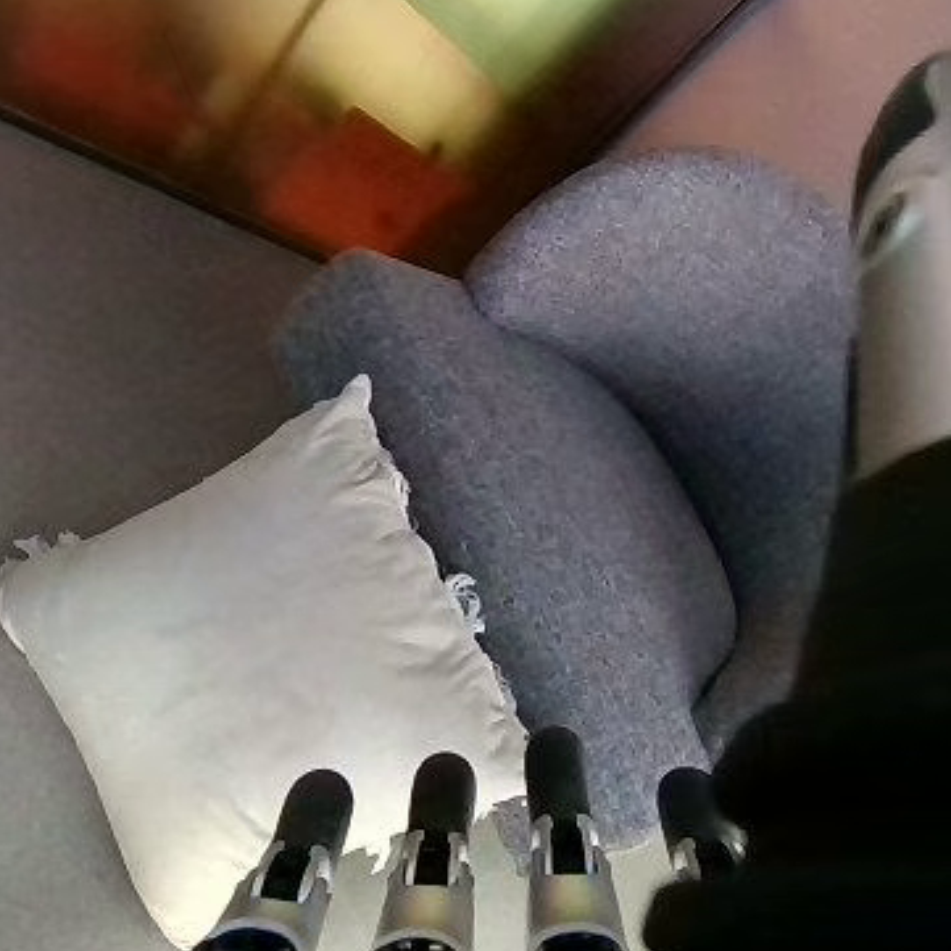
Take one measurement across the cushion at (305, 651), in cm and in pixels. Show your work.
True size ≈ 33.0 cm
Endpoints: (84, 763), (445, 582)
Size in pixels = √((445 − 84)² + (763 − 582)²) = 404 px
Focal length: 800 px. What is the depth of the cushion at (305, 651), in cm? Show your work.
Distance from the camera = focal length × true size ÷ size in pixels = 800 × 33.0 ÷ 404 = 65.3 cm
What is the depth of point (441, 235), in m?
1.537
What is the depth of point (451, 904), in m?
0.102
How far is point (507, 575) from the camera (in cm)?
69.1
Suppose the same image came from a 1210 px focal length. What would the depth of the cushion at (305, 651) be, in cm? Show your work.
Distance from the camera = focal length × true size ÷ size in pixels = 1210 × 33.0 ÷ 404 = 98.8 cm
